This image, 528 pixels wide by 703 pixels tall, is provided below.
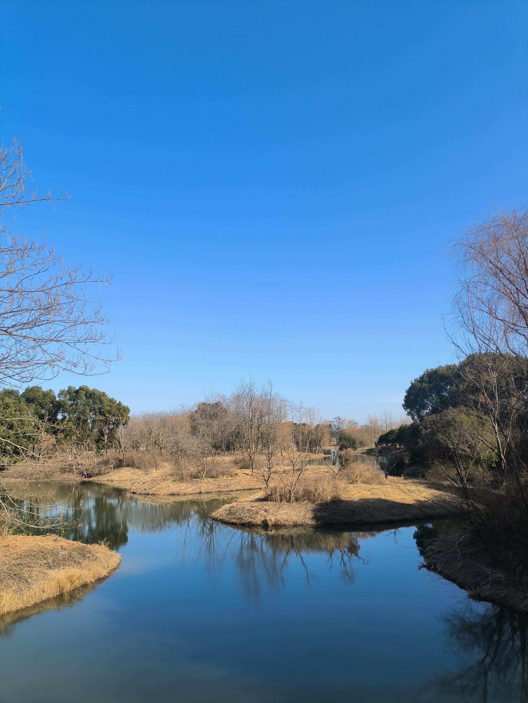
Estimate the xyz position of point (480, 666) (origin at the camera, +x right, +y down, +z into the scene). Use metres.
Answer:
(3.26, 4.75, 6.89)

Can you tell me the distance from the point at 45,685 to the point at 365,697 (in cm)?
449

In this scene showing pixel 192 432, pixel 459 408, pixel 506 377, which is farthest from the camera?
pixel 192 432

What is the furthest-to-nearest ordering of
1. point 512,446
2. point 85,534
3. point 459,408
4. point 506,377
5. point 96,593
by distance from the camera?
point 459,408
point 85,534
point 506,377
point 96,593
point 512,446

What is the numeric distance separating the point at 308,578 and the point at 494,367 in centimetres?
841

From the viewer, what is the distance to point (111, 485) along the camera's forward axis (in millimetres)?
31156

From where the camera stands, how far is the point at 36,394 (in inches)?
1378

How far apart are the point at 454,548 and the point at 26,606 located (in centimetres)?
991

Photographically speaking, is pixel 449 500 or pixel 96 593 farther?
pixel 449 500

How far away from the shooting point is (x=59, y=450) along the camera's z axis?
45.0 ft

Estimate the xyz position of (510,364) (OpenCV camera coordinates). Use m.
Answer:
(5.35, 0.28, 9.89)

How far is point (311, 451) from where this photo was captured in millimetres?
49406

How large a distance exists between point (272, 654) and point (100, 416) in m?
35.0

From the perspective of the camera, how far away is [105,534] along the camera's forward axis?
1716cm

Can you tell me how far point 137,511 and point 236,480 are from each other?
26.1 ft

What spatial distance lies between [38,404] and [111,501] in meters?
14.6

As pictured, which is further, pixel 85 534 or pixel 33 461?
pixel 85 534

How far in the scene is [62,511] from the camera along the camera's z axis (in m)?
20.0

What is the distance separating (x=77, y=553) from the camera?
12445 mm

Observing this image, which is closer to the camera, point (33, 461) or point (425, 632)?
point (425, 632)

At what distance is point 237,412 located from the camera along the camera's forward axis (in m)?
42.2

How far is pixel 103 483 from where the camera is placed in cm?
3238

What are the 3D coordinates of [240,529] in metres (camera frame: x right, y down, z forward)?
(-0.86, 6.64, 17.03)
